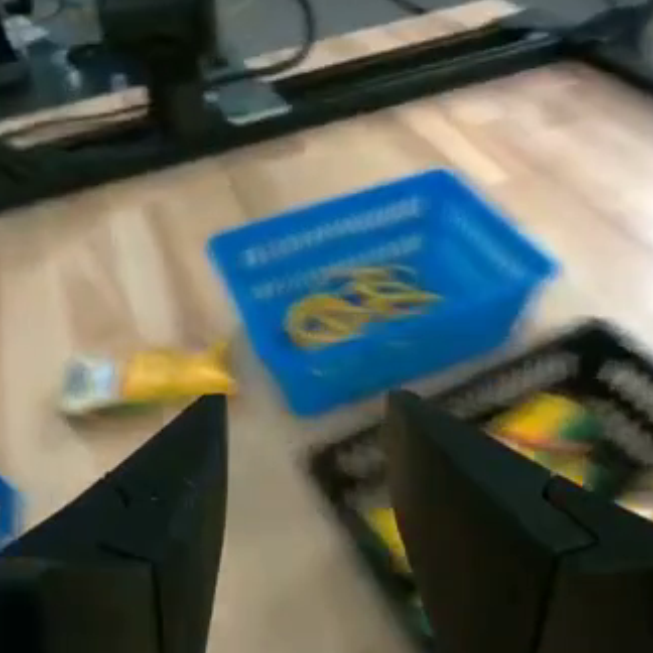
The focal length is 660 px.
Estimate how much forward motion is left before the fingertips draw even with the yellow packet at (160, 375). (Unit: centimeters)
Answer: Looking down the gripper's axis, the fingertips are behind the yellow packet at (160, 375) by 22.6 centimeters.
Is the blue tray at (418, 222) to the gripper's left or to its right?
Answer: To bring the tool in line with the blue tray at (418, 222), nudge it right.
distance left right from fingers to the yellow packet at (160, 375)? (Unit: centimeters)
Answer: Centering the tool tip on the yellow packet at (160, 375) calls for a sideways translation of 6.2 centimeters left.
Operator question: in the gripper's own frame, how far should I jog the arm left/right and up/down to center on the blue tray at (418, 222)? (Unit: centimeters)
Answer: To line the gripper up with the blue tray at (418, 222) in its own frame, it should move 9.0 centimeters right and 3.2 centimeters down.
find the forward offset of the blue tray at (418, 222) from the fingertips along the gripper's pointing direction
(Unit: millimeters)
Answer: The axial distance from the jaws to the blue tray at (418, 222) is 309 millimeters.
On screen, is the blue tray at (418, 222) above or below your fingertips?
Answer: In the image, the blue tray at (418, 222) is above the fingertips.
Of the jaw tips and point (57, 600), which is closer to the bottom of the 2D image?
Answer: Point (57, 600) is closer to the bottom edge than the jaw tips.
